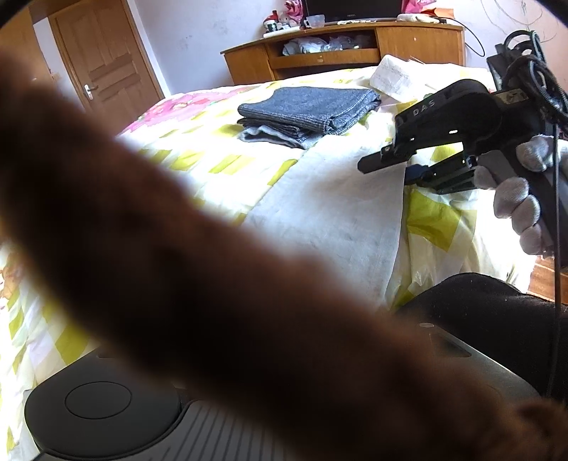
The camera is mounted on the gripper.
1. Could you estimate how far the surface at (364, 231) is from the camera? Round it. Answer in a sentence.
From where the picture was taken, the surface at (364, 231) is about 21 centimetres away.
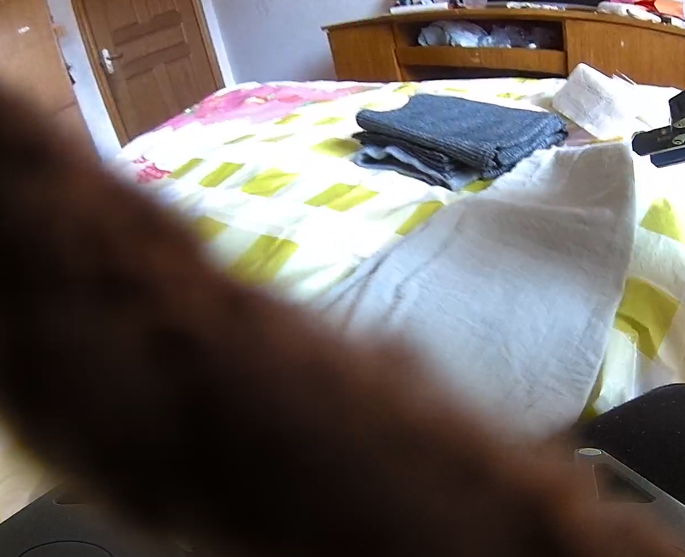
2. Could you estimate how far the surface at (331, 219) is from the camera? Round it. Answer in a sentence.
From where the picture was taken, the surface at (331, 219) is about 37 centimetres away.
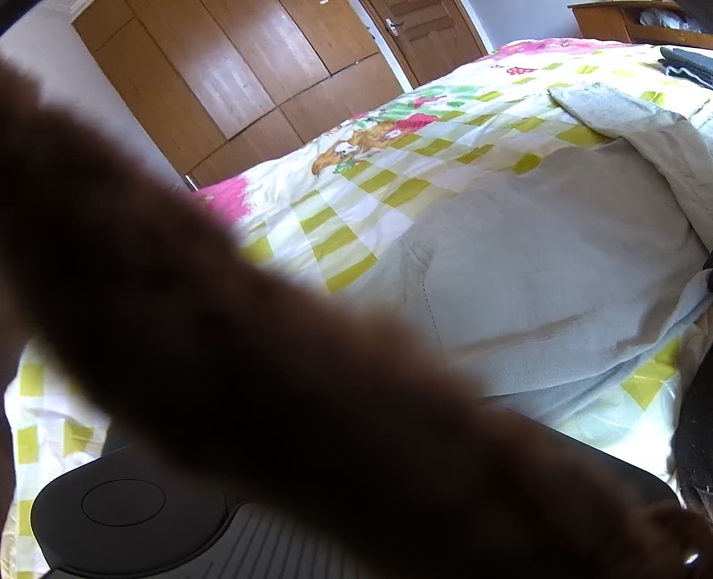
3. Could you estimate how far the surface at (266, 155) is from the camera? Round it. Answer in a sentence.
From where the picture was taken, the surface at (266, 155) is about 210 centimetres away.
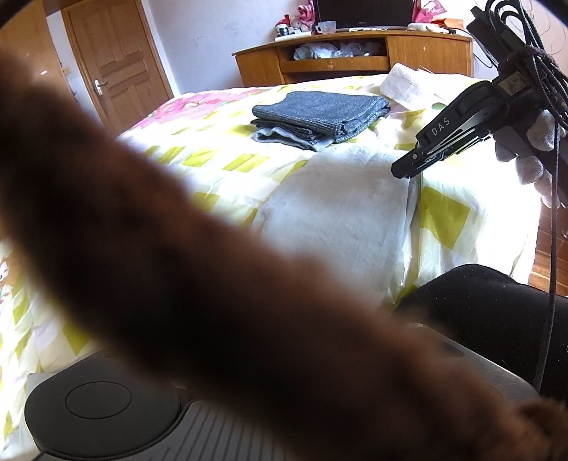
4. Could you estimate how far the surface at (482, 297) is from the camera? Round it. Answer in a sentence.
From where the picture was taken, the surface at (482, 297) is about 13 centimetres away.
